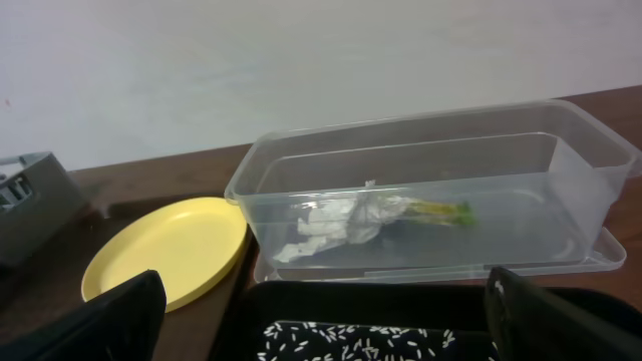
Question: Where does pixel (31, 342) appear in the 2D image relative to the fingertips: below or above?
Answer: below

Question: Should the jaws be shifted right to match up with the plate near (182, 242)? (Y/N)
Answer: N

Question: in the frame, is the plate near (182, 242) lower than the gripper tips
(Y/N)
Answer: N

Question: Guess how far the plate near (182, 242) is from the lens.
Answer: 40 cm

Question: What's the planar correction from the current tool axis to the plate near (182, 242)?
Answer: 17 cm to the left, 17 cm down

